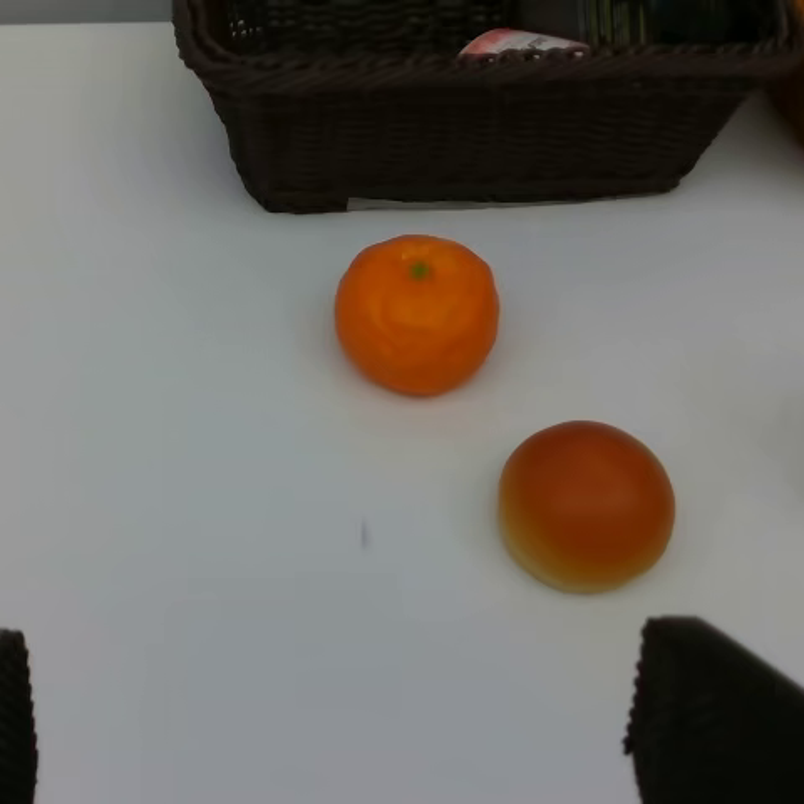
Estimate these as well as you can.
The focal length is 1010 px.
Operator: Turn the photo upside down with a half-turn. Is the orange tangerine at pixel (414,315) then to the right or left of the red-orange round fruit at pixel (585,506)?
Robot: Right.
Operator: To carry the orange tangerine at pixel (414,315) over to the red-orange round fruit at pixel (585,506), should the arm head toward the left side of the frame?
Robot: No.
